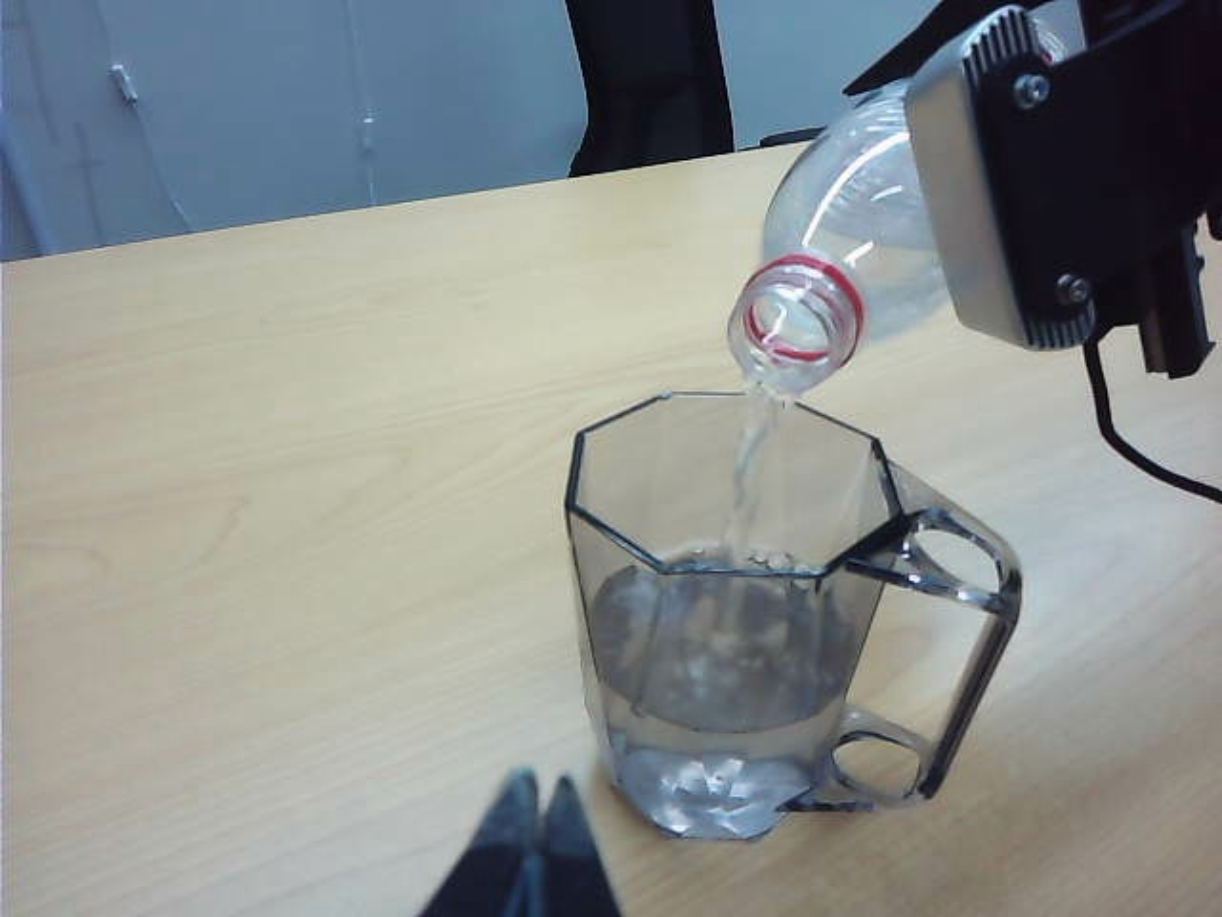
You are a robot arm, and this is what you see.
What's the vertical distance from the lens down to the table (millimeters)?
218 mm

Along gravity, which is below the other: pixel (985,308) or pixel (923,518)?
pixel (923,518)

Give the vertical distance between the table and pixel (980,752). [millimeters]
0 mm

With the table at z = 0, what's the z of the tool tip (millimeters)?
134 mm

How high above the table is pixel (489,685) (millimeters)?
0 mm

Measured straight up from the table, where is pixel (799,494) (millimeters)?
79 mm

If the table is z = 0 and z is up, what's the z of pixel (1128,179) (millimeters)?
165 mm

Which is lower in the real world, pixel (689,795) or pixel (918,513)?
pixel (689,795)

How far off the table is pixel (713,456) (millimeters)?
87 mm

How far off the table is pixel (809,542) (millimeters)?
66 mm

